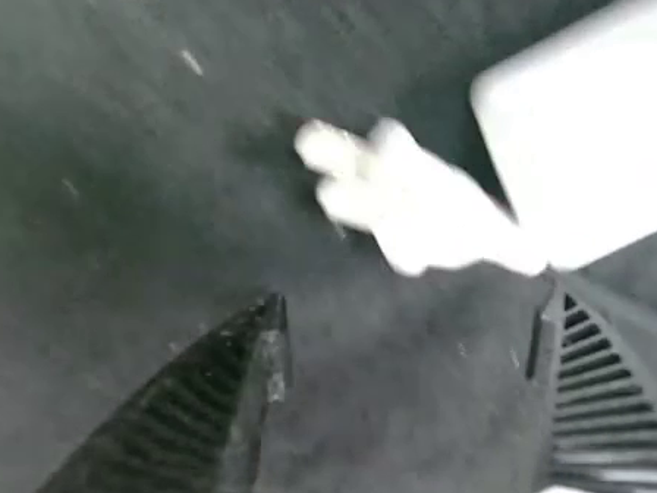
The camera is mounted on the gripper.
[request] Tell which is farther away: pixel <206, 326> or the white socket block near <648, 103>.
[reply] Pixel <206, 326>
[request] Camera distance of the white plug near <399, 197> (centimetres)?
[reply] 11.9 centimeters
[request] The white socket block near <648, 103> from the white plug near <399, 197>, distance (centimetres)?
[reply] 4.4 centimeters
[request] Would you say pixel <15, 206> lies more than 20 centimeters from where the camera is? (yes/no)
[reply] No
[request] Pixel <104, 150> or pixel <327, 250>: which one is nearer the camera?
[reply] Pixel <104, 150>
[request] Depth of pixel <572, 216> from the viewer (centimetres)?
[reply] 12.0 centimeters
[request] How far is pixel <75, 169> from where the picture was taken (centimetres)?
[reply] 11.3 centimeters
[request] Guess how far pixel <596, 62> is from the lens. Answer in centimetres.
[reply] 10.7 centimeters
